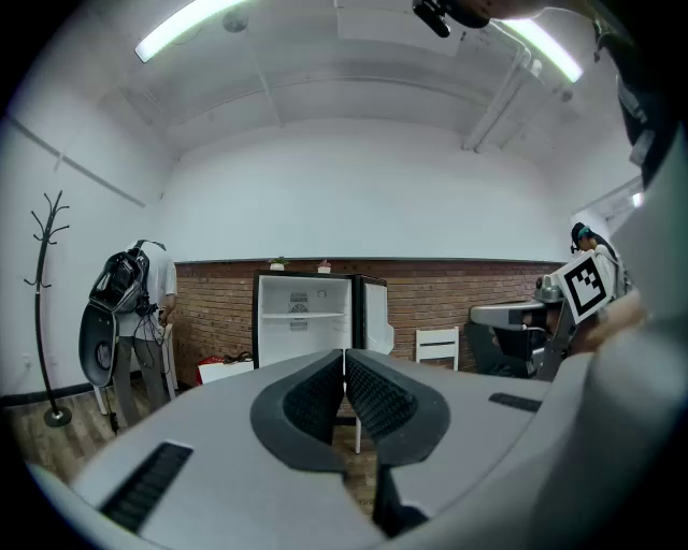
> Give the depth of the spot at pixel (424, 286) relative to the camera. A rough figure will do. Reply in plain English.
The spot at pixel (424, 286) is at a depth of 1.3 meters.
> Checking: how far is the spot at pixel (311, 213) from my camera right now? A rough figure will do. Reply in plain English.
The photo places the spot at pixel (311, 213) at a depth of 1.3 meters.
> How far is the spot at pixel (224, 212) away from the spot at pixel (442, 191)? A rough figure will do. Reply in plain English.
Taking depth into account, the spot at pixel (224, 212) and the spot at pixel (442, 191) are 2.1 meters apart.
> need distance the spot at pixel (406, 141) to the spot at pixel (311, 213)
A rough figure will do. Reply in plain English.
Going straight from the spot at pixel (406, 141) to the spot at pixel (311, 213) covers 1.3 meters.
